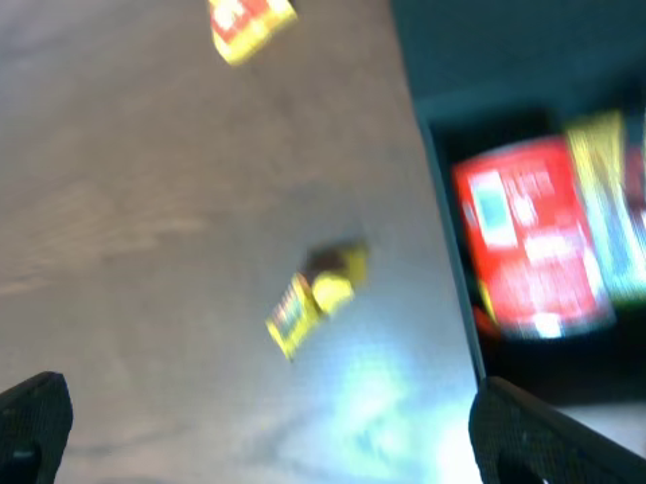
how long the red can is? Answer in cm.
Answer:
10.9 cm
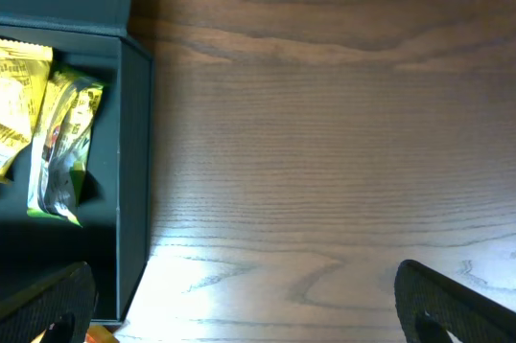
how long the yellow-green snack packet near (62, 135) is? Answer in cm.
Answer:
10.9 cm
